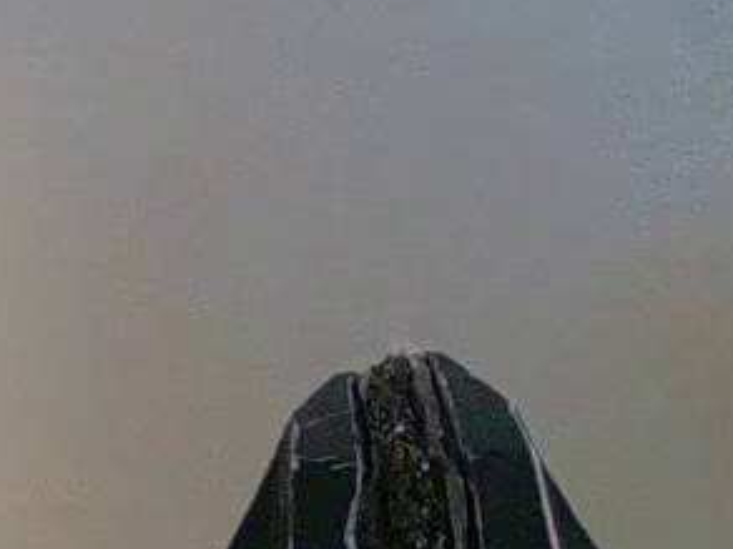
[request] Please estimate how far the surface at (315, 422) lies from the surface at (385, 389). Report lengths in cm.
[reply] 0.7 cm.
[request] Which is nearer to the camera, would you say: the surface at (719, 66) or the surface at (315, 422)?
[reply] The surface at (315, 422).
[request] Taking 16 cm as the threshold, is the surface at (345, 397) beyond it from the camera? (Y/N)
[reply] N.
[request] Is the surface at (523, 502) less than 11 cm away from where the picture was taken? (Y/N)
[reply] Y.
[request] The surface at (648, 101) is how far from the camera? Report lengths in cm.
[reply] 49.9 cm.
